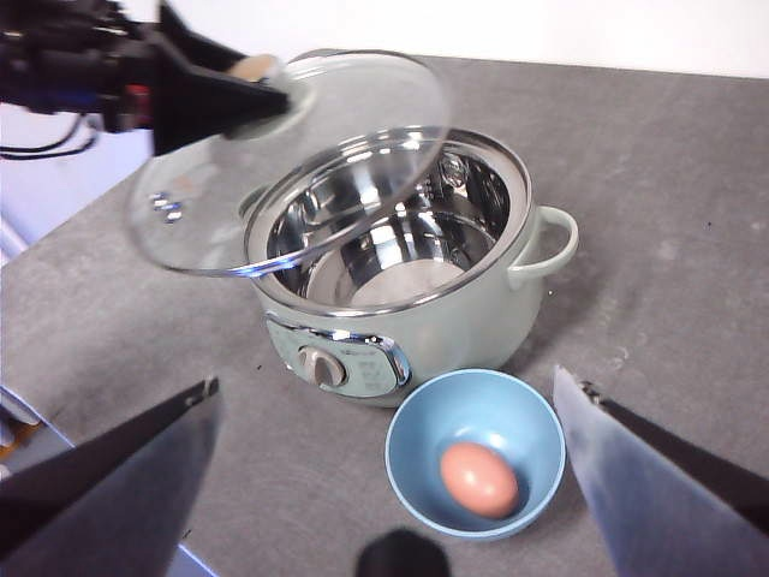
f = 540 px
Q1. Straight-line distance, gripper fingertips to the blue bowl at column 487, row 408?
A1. approximately 29.1 centimeters

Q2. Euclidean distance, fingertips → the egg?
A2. approximately 25.9 centimeters

